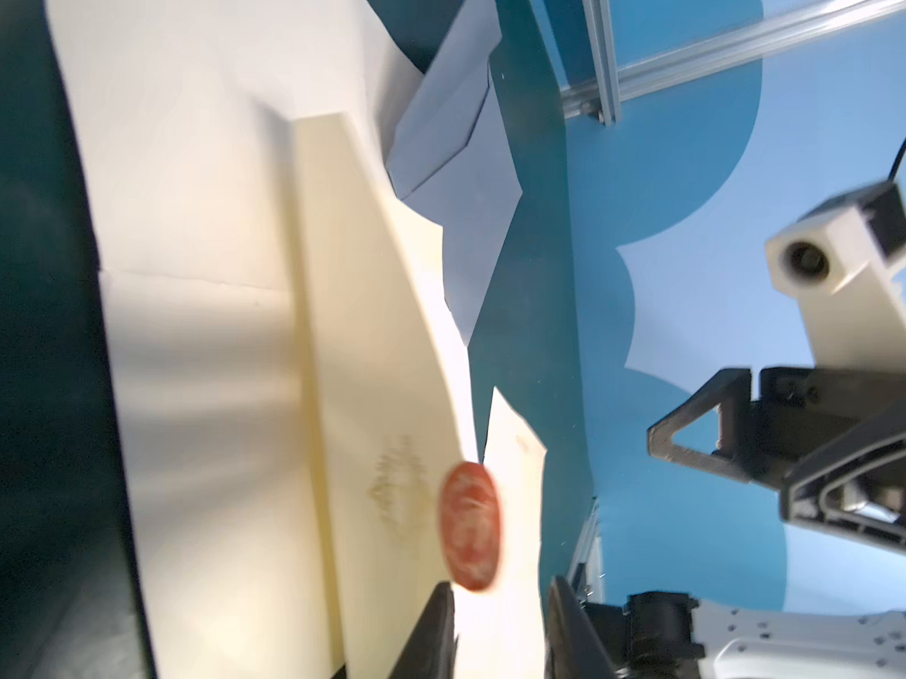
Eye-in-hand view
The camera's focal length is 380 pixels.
[request] Based on this wrist cam shot, is the paper located at (450, 159) left of where the TCP is now?
[reply] Yep.
[request] Forward gap along the tool axis between gripper tips and the paper located at (450, 159)? No need to be exact.
[reply] ~8 inches.
